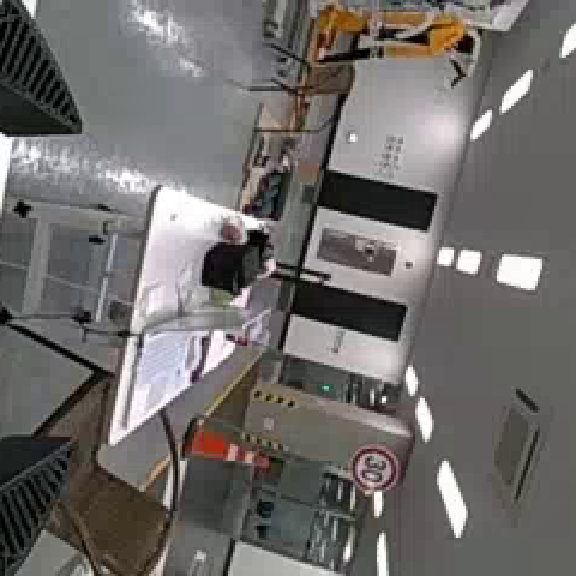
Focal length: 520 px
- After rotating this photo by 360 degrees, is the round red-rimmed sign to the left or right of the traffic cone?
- Right.
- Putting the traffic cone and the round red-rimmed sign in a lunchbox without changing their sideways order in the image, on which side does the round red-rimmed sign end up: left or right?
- Right.
